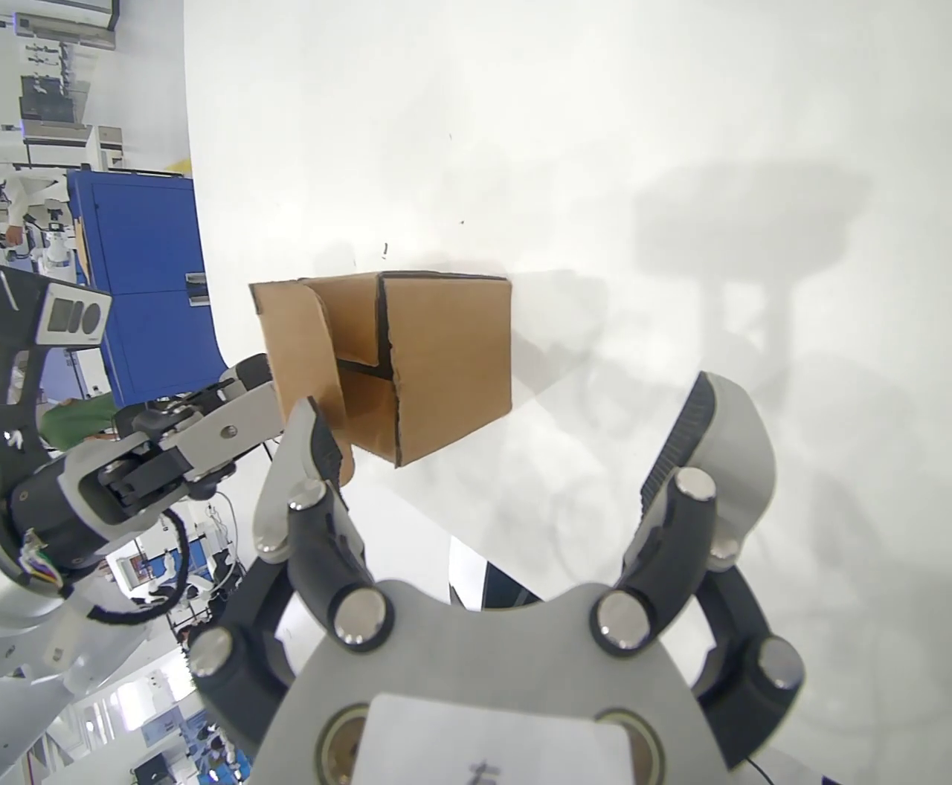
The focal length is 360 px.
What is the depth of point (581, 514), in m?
0.203
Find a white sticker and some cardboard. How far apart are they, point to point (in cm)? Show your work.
White sticker: pixel (411, 742), depth ≈ 4.4 cm
Cardboard: pixel (401, 360), depth ≈ 14.8 cm
Gap across the image ≈ 6.0 cm
Depth gap = 14.8 - 4.4 = 10.4 cm
Total distance = sqrt(gap across the image^2 + depth gap^2) = sqrt(6.0^2 + 10.4^2) = 12.0 cm
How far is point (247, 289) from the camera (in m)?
0.444
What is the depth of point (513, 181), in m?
0.186
